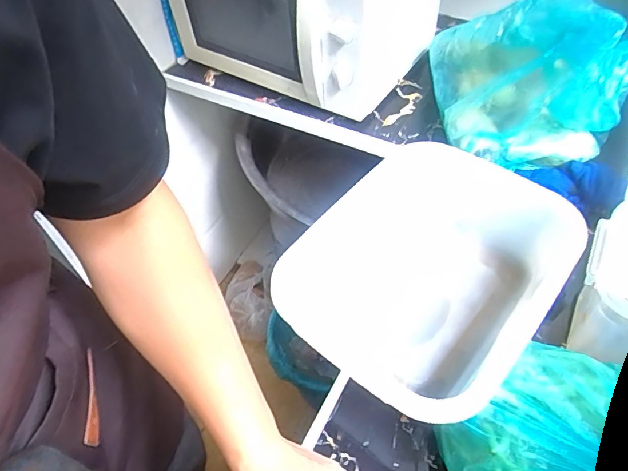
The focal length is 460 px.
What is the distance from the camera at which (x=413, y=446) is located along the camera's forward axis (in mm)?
472

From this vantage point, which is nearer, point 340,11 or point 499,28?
point 499,28

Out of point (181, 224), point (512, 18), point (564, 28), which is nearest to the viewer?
point (181, 224)

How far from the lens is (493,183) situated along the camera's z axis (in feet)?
1.740

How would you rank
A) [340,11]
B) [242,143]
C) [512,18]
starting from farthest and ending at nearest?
[242,143], [340,11], [512,18]

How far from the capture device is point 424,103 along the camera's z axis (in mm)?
750

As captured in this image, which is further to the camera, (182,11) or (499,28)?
(182,11)

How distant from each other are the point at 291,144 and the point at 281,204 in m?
0.280

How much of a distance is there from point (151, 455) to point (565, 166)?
600 millimetres

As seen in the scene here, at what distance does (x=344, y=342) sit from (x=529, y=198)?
0.851 ft

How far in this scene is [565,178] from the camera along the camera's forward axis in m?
0.575

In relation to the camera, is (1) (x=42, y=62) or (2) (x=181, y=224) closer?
(1) (x=42, y=62)

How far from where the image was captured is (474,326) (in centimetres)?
52.5

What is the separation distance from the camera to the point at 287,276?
483mm

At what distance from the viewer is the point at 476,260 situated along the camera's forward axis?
570mm

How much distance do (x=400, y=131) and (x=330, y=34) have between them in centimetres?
18.6

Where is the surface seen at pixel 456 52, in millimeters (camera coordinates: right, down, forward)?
(196, -252, 633)

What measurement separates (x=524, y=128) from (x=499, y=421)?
37.3 cm

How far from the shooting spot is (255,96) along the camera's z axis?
0.833 metres

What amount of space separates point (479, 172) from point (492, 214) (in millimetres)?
54

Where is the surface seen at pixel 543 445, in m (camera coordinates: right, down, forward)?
(0.172, 0.158, 0.345)

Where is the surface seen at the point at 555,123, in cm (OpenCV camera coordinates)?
(30.3, -14.0, 57.5)

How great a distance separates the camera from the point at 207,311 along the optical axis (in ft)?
1.171
